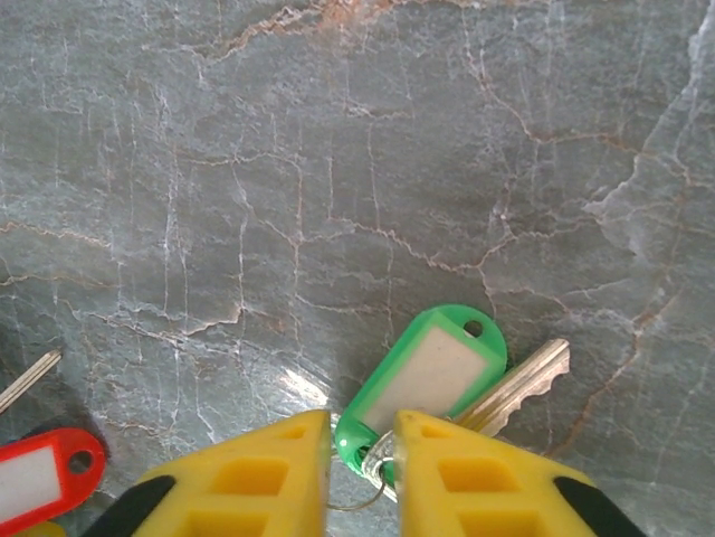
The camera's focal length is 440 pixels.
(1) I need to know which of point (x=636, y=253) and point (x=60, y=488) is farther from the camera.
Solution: That's point (x=60, y=488).
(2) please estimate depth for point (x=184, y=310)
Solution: Its depth is about 11.3cm.
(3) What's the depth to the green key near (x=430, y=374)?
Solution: Around 9.4cm.
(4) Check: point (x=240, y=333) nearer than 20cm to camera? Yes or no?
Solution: Yes.
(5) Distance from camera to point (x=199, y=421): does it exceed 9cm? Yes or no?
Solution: Yes.
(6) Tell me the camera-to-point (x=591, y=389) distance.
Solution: Approximately 8.8cm.
